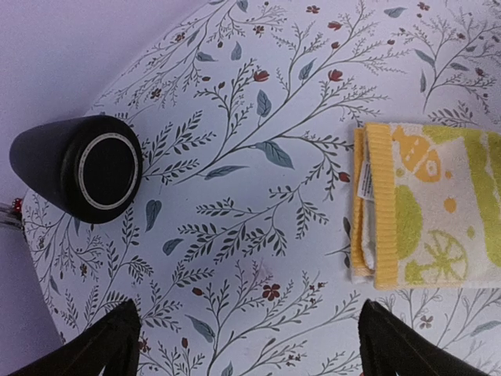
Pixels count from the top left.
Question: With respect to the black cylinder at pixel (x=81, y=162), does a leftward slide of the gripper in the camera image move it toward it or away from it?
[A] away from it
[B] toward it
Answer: B

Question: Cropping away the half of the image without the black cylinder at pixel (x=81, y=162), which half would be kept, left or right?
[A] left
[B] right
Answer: A

